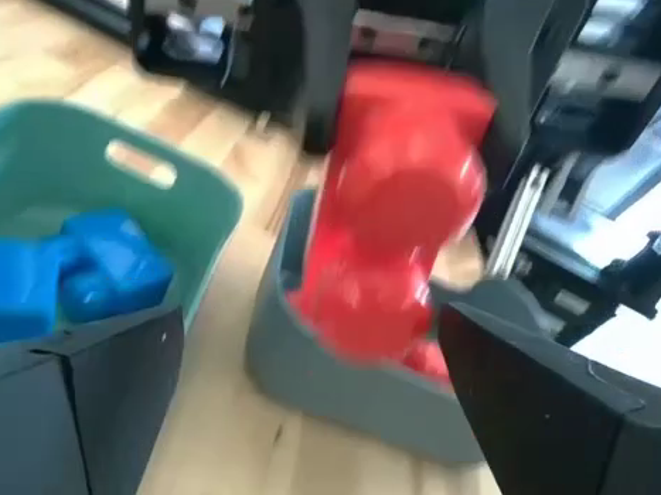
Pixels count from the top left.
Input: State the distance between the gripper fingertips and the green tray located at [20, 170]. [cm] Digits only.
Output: 23.8
